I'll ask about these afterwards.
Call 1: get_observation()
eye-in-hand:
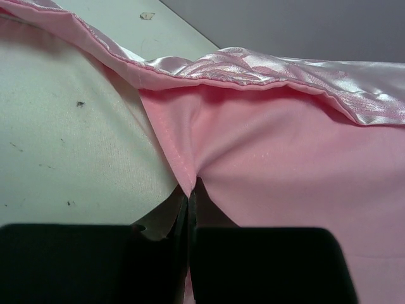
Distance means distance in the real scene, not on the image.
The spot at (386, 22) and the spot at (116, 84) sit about 308 mm from each other.
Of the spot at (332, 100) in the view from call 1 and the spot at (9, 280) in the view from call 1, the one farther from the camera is the spot at (332, 100) in the view from call 1.
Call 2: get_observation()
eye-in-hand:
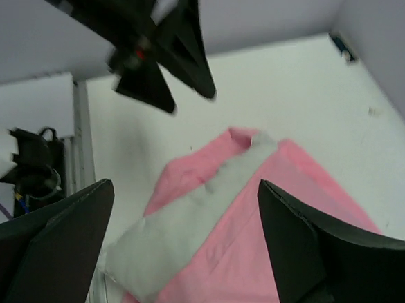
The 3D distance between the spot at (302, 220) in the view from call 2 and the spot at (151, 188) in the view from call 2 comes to 455 mm.
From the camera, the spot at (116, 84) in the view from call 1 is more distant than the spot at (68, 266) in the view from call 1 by 161 mm.
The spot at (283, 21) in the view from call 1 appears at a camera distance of 370 mm.
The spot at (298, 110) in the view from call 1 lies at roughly 213 mm from the camera.
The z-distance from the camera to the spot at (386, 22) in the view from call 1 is 281 mm.
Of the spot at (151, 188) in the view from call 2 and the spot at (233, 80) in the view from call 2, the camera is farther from the spot at (233, 80) in the view from call 2.
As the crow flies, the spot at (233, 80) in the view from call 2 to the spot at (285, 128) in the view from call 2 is 167 mm.
